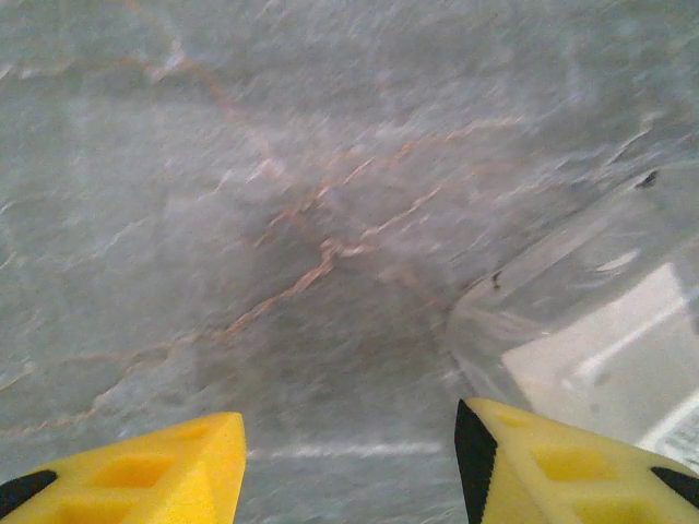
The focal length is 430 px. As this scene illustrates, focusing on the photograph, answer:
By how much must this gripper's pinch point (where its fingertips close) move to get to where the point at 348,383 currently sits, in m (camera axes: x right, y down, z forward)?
(0.000, 0.001, 0.035)

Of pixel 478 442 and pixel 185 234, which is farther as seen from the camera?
pixel 185 234

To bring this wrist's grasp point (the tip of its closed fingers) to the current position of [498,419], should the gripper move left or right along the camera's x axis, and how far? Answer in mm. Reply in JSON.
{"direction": "right", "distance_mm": 27}

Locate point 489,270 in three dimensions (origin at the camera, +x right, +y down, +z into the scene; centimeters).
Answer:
(4.4, 0.2, 13.0)

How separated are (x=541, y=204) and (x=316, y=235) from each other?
6.9 cm

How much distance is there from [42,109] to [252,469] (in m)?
0.12

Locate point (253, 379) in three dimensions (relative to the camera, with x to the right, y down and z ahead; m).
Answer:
(-0.026, 0.034, 0.125)

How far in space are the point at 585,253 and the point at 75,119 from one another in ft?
0.50

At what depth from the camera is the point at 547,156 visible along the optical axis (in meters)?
0.13

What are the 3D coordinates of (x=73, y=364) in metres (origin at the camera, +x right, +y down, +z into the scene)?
(-0.076, 0.028, 0.119)

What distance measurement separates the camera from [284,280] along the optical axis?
124 millimetres

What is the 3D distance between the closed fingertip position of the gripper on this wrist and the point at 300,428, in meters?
0.04

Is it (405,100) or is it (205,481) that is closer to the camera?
(205,481)

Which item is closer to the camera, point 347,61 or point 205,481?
point 205,481

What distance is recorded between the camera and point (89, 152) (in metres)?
0.12

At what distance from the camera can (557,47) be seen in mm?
126

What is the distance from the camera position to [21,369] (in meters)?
0.12

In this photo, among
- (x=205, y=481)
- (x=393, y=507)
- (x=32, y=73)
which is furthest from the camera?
(x=393, y=507)

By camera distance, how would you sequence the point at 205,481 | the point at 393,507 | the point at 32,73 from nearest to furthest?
the point at 205,481
the point at 32,73
the point at 393,507

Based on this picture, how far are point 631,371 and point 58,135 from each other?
0.612ft

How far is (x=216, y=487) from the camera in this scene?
0.08m

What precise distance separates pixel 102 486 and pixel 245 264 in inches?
2.61

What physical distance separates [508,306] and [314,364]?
6.2 cm

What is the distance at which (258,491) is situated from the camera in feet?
0.42

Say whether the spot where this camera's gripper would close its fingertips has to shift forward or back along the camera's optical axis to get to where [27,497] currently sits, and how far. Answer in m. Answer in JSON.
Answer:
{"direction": "back", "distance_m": 0.034}

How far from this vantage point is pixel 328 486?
0.13 meters

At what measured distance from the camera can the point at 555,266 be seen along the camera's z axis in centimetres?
13.2
